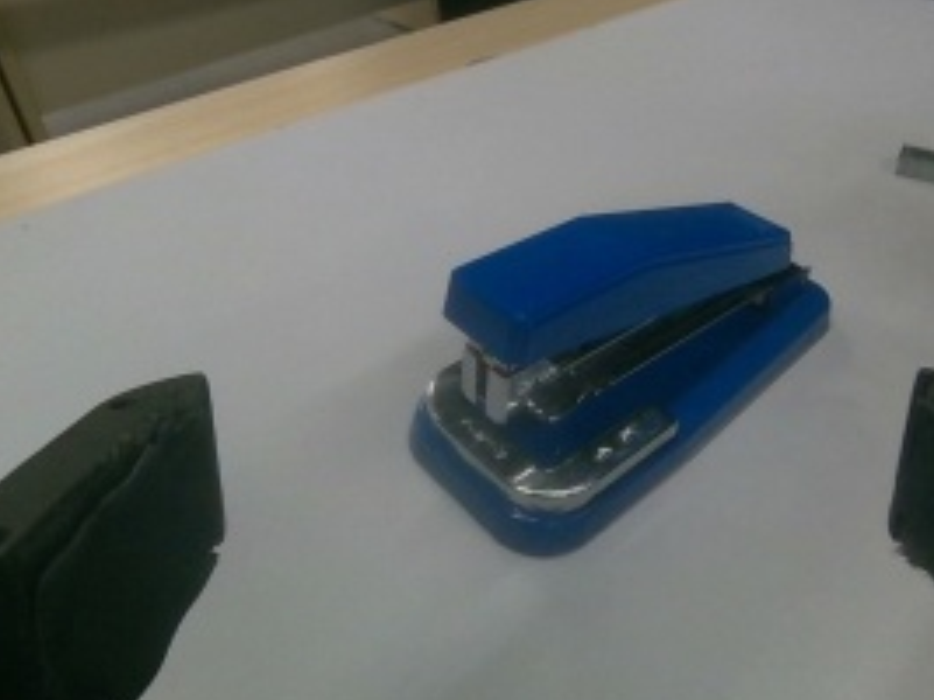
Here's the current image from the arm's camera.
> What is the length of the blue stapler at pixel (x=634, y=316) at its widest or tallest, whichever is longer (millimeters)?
Estimated 113 mm.
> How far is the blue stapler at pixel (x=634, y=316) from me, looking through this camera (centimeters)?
17.7 cm.
